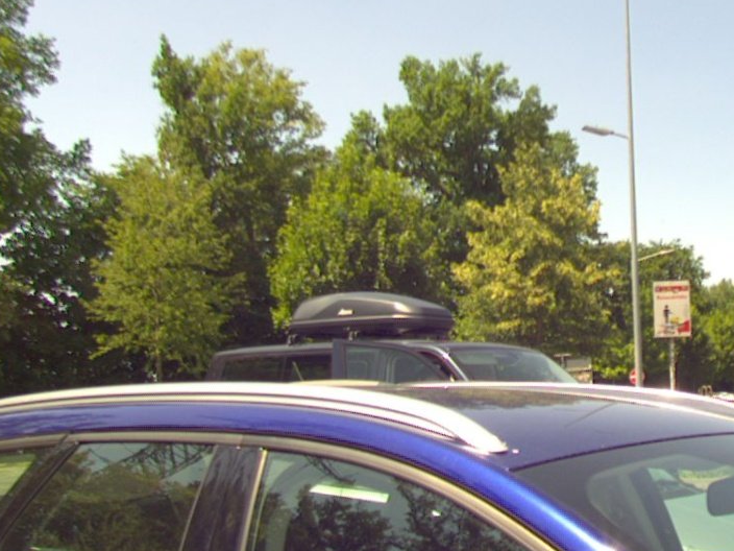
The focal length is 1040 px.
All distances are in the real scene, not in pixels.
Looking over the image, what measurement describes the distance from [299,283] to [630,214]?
1277cm

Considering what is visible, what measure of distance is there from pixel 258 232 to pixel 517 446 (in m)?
46.2

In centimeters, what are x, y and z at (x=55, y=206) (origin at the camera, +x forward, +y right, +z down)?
(4282, -1203, -252)

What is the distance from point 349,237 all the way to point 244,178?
57.3 ft

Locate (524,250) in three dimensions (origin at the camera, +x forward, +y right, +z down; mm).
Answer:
(24098, 3712, -556)

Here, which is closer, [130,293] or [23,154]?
[130,293]

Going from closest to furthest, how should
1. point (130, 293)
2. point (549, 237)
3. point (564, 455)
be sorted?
point (564, 455) → point (549, 237) → point (130, 293)

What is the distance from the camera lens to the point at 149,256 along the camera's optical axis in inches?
1256

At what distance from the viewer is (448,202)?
2911 inches

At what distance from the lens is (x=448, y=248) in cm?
6917

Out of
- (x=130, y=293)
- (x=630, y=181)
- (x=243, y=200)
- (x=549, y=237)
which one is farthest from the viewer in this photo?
(x=243, y=200)

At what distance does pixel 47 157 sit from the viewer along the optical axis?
1782 inches

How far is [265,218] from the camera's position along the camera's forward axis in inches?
2021

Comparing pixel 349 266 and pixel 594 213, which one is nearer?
pixel 594 213

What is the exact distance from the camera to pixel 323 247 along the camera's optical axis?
35642 millimetres

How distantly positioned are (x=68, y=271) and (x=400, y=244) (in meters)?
12.0

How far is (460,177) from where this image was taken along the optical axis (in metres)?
71.6

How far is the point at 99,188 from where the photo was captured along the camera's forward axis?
49964 millimetres

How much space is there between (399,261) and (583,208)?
1070 cm

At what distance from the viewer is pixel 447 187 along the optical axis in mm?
73371

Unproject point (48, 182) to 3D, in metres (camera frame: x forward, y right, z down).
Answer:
(42.42, -12.15, -3.40)

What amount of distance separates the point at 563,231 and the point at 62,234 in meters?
22.2
